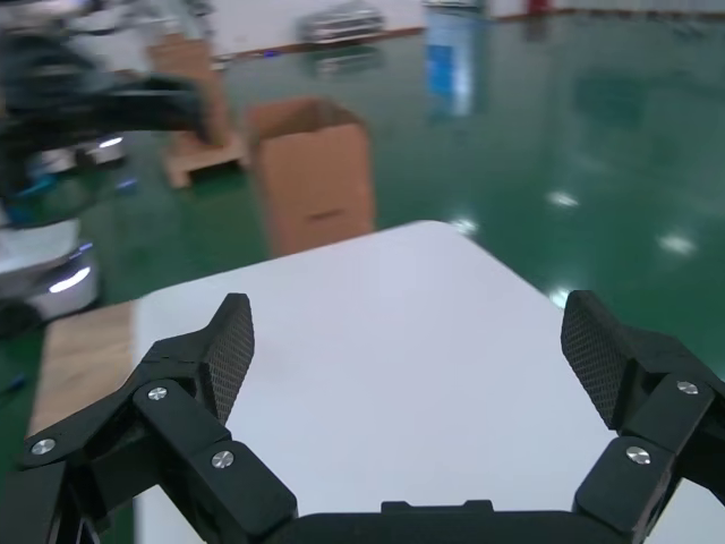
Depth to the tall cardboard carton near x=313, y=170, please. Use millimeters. I'd estimate 1232 mm.
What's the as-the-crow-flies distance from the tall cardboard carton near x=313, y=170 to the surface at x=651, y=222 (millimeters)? I get 1757 mm.
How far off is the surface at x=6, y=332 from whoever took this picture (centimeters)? Looks like 202.2 cm.
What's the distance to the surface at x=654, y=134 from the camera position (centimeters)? About 299.1 cm.
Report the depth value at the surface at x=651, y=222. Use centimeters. It's about 221.8 cm away.
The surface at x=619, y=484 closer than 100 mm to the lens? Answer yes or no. yes
